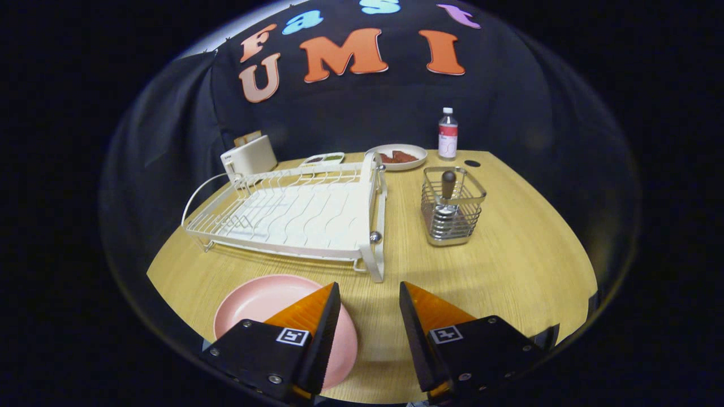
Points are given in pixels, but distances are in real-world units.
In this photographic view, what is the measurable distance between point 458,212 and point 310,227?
0.241m

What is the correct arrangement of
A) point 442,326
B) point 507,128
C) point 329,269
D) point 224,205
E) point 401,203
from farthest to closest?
point 507,128 > point 224,205 > point 401,203 > point 329,269 > point 442,326

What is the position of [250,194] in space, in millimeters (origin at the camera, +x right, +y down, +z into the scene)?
(-325, -52, 445)

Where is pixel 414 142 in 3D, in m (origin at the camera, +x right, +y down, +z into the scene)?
(0.188, -0.310, 0.665)

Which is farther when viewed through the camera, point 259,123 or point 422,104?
point 259,123

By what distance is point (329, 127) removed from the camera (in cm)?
67.9

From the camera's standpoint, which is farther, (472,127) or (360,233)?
(472,127)

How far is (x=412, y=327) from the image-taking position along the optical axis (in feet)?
0.273

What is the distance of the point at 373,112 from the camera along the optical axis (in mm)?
608

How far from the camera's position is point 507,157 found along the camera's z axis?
0.598 metres

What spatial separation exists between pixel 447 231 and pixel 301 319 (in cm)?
21.2

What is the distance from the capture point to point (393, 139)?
675 millimetres

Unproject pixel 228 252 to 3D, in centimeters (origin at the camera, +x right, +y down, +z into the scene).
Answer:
(-26.9, 9.3, 28.0)

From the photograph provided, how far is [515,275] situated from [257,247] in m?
0.362

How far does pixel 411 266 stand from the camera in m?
0.231

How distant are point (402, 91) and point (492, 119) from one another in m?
0.374

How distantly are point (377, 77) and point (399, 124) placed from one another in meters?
0.231

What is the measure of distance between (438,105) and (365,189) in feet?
1.972

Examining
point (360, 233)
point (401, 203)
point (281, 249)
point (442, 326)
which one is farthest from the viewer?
point (401, 203)

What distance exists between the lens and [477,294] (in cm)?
17.5

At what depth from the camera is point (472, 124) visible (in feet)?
1.820

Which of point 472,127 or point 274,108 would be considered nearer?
point 472,127

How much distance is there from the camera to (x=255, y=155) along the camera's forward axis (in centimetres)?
52.8
